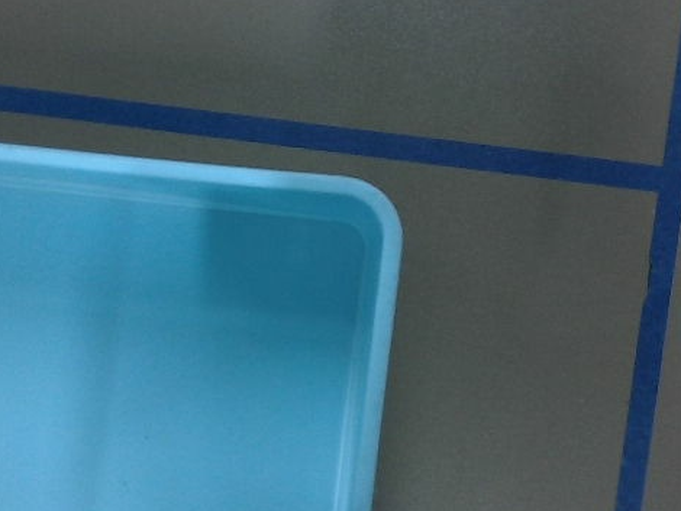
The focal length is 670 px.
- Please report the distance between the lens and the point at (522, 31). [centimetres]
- 25.2 centimetres.
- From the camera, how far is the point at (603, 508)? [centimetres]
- 26.1 centimetres.
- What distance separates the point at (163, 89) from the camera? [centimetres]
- 26.3 centimetres.
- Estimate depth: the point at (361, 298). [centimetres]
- 25.9 centimetres.
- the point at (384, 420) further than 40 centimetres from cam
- No.
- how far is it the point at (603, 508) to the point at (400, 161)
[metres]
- 0.156 metres.
